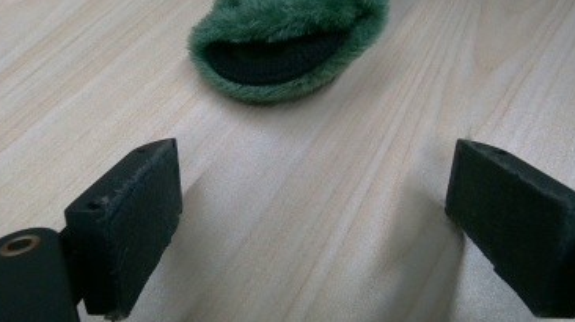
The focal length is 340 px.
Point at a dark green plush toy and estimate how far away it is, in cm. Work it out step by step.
Pixel: (294, 21)
Opposite edges: (198, 25), (384, 25)
Size in the image = 384 − 198 = 186 px
True size ≈ 5.8 cm
Distance from the camera = focal length × true size / size in the image = 340 × 5.8 / 186 = 10.6 cm
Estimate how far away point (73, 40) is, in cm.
13.5
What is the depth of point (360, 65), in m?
0.13
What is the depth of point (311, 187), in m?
0.11
